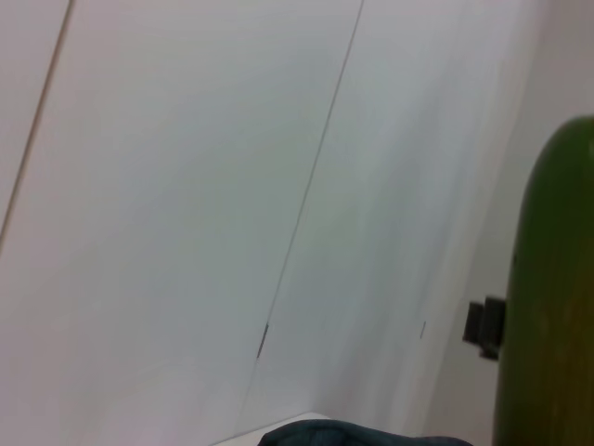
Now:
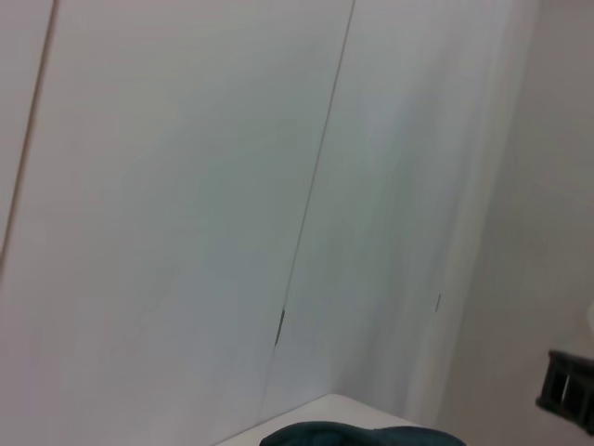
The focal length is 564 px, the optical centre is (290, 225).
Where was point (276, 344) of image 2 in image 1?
[258, 357]
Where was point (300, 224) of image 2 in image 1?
[289, 240]
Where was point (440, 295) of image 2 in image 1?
[425, 322]
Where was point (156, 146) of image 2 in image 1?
[154, 154]
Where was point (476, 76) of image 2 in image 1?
[470, 110]
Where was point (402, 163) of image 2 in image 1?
[393, 189]
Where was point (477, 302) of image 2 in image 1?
[462, 332]
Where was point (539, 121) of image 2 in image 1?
[531, 158]
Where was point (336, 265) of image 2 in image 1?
[322, 283]
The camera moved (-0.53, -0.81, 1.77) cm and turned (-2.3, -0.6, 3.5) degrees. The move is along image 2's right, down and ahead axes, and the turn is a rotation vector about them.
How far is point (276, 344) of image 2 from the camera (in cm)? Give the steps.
Match in image 1: (258, 357)
Lens distortion: small
With the camera's turn undone = (258, 357) rotated by (2.3, 0.6, -3.5) degrees = (272, 335)
Disparity in y = 335 - 344 = -9 px, too small to triangulate
Depth by eye ~ 67.6 cm
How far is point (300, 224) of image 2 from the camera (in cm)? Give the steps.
Match in image 1: (289, 240)
Lens distortion: small
With the camera's turn undone = (289, 240) rotated by (2.3, 0.6, -3.5) degrees = (295, 217)
Disparity in y = 217 - 224 = -7 px, too small to triangulate
Depth by eye ~ 65.4 cm
